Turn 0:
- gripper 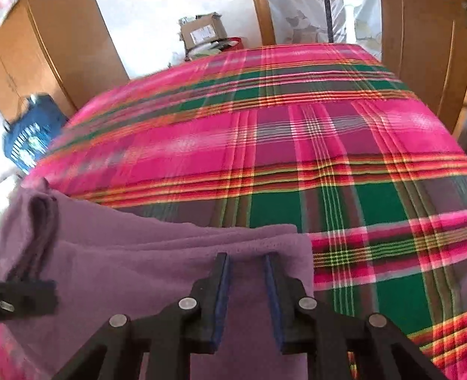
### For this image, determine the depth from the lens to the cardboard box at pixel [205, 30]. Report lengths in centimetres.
101.2

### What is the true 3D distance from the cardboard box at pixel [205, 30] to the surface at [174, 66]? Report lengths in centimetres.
74.4

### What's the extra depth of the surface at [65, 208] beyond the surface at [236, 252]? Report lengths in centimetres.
6.8

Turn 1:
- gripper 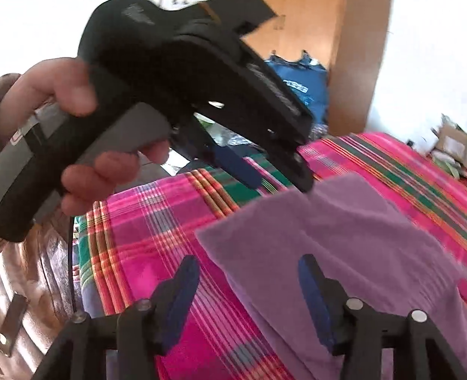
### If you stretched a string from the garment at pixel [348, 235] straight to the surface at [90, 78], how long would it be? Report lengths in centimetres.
22.9

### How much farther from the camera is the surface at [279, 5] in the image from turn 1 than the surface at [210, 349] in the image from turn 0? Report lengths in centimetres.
97.4

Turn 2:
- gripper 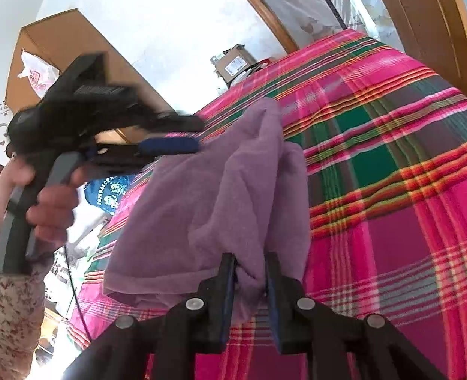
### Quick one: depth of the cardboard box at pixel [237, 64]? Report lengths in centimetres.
122.7

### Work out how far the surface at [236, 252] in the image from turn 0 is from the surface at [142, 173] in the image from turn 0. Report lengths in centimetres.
16.1

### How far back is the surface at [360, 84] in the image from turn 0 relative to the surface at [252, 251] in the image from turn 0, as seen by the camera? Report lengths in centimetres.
15.6

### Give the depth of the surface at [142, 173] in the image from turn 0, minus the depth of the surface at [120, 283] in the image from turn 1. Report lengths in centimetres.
6.3

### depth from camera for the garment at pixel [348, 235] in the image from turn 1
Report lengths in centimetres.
20.0

